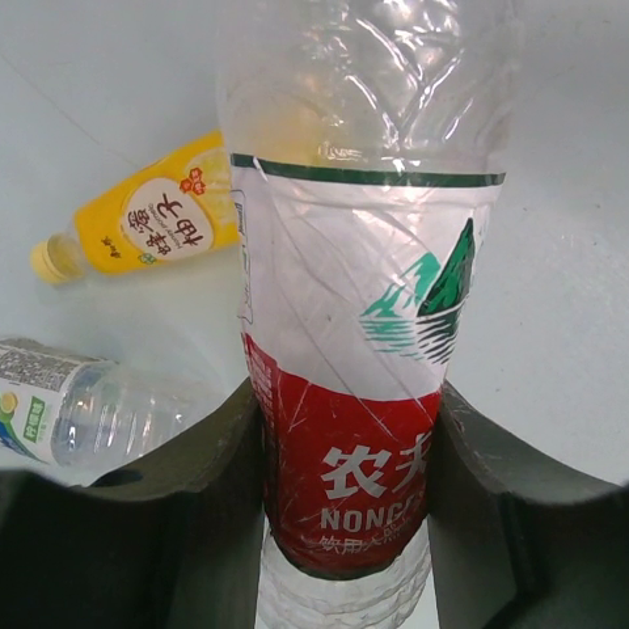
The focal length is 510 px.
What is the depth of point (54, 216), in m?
0.37
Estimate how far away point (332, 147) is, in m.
0.08
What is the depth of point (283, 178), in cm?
8.4
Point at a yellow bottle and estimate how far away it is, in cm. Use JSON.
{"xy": [171, 212], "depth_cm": 29.4}
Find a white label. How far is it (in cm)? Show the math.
Position in the image: (16, 380)
Opposite edges: (5, 447), (36, 344)
Span in pixels = sqrt((36 - 5)**2 + (447 - 344)**2) = 108 px
Physical span ~ 6.3 cm
Depth = focal length * physical span / span in pixels = 510 * 6.3 / 108 = 29.8 cm
